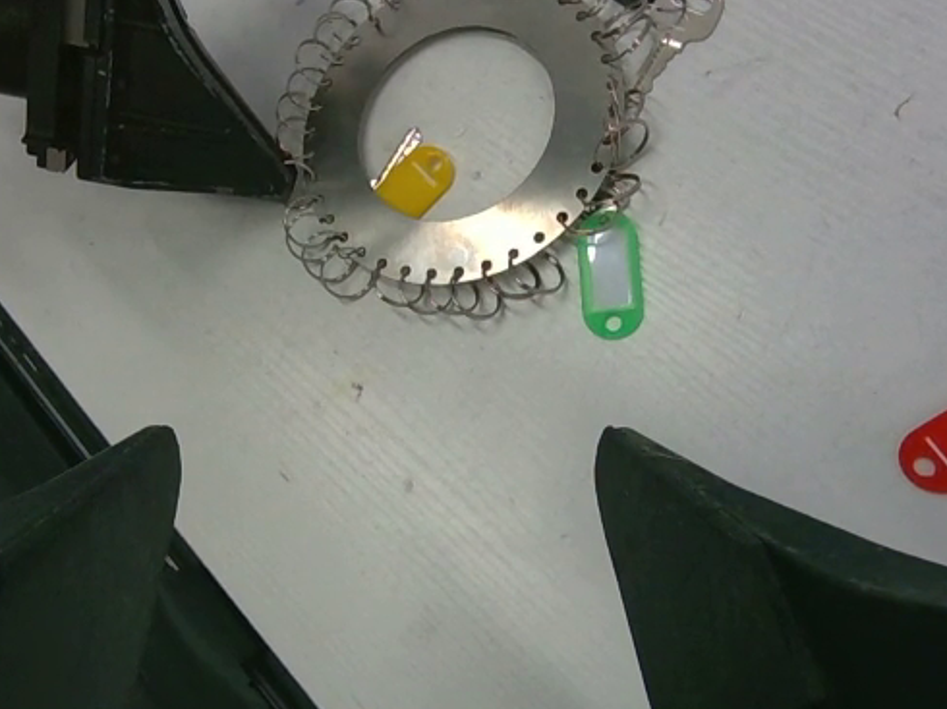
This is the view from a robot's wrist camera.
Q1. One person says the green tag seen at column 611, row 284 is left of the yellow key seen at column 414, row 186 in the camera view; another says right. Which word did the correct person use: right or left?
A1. right

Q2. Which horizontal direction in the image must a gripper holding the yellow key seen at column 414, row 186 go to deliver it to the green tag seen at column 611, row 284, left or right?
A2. right

